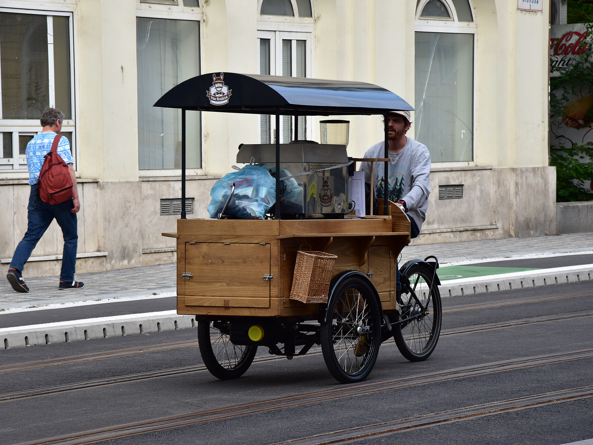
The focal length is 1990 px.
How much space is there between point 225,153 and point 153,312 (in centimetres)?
1104

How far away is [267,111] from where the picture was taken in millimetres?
14468

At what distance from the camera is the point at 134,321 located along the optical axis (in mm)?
19882

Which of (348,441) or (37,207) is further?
(37,207)

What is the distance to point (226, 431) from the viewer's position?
11560 millimetres

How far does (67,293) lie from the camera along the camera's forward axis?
23.5m

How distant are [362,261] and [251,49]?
1778 cm

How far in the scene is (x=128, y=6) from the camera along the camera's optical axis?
29.1m

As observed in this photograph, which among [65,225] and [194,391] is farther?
[65,225]

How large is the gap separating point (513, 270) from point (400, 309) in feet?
40.0

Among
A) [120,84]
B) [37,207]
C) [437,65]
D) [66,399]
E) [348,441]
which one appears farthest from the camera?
[437,65]

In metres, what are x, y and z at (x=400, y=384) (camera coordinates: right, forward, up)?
(0.74, 14.14, -1.15)

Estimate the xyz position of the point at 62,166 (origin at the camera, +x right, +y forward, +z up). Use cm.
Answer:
(-274, 2327, 65)

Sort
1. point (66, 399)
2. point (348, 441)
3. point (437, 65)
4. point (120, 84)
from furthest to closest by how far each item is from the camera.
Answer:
point (437, 65) > point (120, 84) > point (66, 399) > point (348, 441)

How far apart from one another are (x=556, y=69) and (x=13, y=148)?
2181 cm

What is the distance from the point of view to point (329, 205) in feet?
47.0

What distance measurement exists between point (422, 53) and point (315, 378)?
23.2 meters

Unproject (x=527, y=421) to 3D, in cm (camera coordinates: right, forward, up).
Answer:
(137, 1186, -118)

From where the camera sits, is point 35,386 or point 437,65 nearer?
point 35,386

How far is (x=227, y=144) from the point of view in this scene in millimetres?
31807

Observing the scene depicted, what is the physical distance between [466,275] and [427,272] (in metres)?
10.3

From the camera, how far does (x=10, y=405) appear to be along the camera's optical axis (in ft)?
43.8

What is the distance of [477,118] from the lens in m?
39.0
